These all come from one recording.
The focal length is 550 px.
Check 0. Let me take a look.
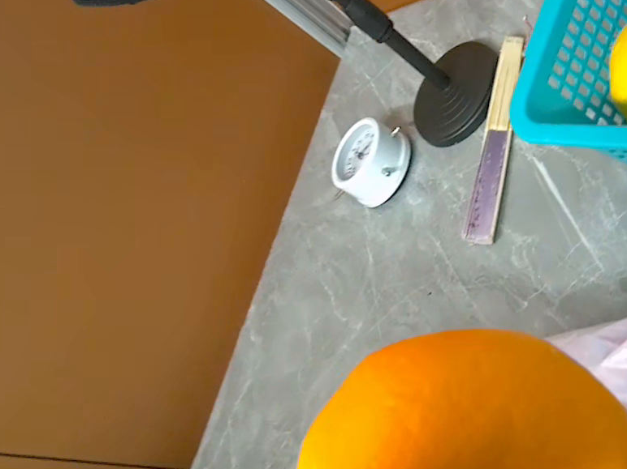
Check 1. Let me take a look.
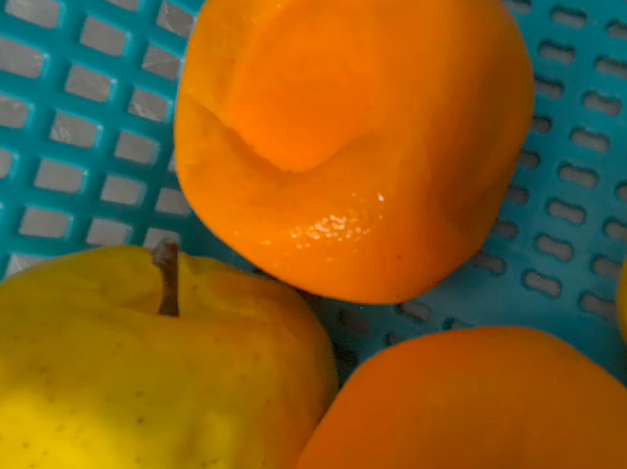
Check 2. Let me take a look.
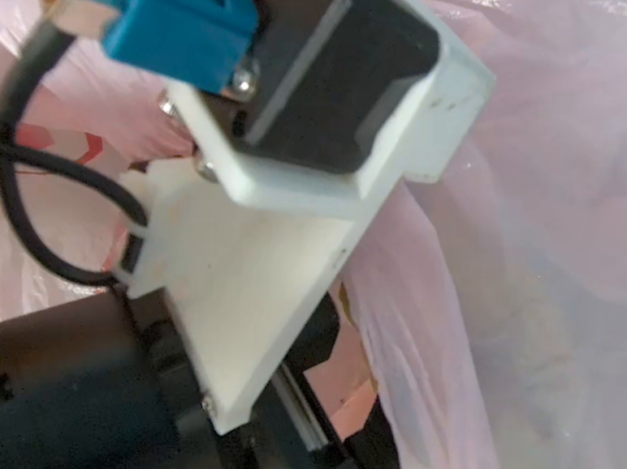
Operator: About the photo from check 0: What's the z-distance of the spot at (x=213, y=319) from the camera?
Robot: 80.7 cm
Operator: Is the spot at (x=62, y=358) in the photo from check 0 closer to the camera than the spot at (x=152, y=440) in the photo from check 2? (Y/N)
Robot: N
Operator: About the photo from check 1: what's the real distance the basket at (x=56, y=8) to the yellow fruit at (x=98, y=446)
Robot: 9.0 cm
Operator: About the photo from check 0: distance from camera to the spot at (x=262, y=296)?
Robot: 75.6 cm
